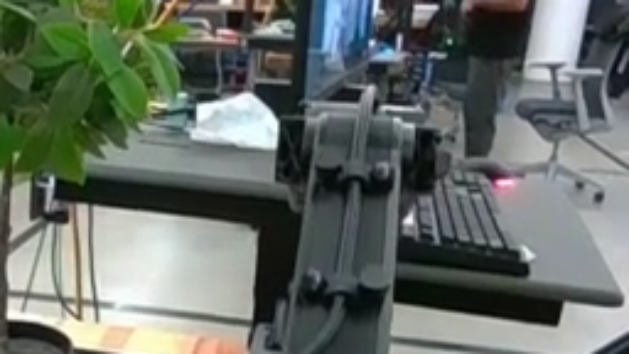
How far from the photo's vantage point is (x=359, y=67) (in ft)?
4.38

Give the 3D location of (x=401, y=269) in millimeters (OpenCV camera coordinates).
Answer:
(102, 115, 1017)

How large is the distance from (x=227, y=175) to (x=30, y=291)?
214.3 cm

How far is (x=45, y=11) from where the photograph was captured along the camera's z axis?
493 mm

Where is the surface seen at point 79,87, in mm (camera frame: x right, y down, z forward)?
(-146, -57, 489)

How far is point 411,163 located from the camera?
40.0cm

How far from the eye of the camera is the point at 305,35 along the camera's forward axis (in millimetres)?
975

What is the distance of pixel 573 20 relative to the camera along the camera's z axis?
534.6 cm

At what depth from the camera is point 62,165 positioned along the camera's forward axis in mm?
520

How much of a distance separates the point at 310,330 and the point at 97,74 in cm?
25.5

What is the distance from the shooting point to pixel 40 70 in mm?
493

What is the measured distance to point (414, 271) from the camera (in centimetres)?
101.7

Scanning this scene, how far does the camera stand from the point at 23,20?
492mm

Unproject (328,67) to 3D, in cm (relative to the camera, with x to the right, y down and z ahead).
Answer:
(1.1, -14.0, 109.7)

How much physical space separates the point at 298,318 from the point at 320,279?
0.061ft
